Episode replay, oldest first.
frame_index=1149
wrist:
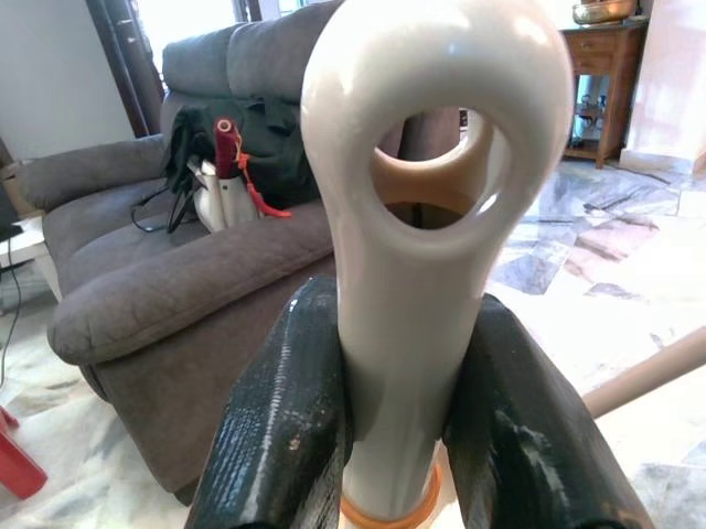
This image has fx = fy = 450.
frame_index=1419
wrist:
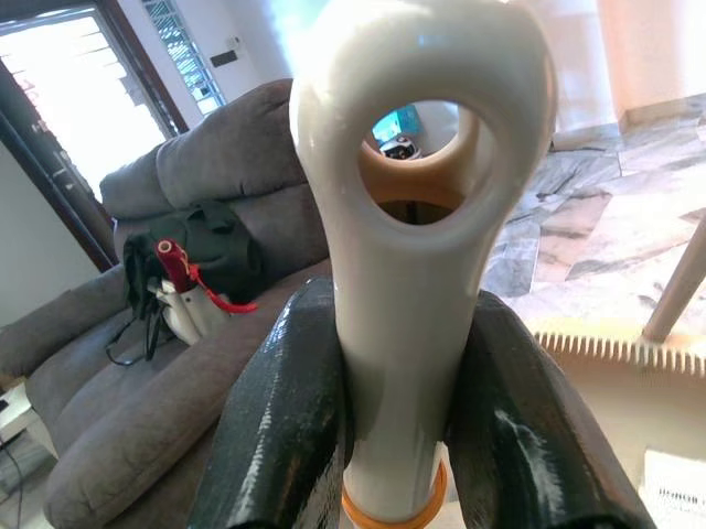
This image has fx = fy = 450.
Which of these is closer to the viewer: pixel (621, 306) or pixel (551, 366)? Pixel (551, 366).
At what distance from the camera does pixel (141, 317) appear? 108.4 centimeters.
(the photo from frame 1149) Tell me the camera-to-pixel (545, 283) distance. 142.4 centimeters.
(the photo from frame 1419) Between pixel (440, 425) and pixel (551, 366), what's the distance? 2.3 centimeters.
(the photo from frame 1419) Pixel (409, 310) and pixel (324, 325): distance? 1.7 centimeters.
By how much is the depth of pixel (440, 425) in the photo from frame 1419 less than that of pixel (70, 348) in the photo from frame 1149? 57.6 centimeters.
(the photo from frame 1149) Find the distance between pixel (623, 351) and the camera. 113.1 centimeters.
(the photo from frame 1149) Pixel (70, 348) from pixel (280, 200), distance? 45.2 centimeters.
